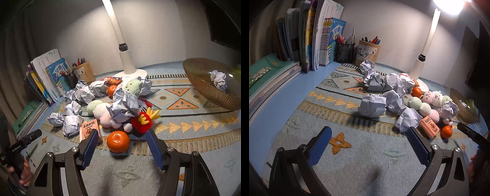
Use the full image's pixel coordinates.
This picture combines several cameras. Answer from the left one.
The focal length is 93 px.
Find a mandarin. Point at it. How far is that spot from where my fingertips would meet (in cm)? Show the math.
Where the fingertips would meet: at (122, 132), depth ~ 12.9 cm
Mandarin: at (118, 141), depth ~ 13.8 cm
Forward = object depth - fingertip depth = 13.8 - 12.9 = 0.9 cm
Right of the fingertips ~ -0.6 cm
Down from the fingertips ~ 1.9 cm
Distance = sqrt(forward**2 + right**2 + down**2) = sqrt(0.9**2 + (-0.6)**2 + 1.9**2) = 2.2 cm
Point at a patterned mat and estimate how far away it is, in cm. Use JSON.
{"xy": [188, 150], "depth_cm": 11.2}
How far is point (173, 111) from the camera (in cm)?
18.8
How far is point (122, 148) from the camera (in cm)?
13.4
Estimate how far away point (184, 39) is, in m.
0.25
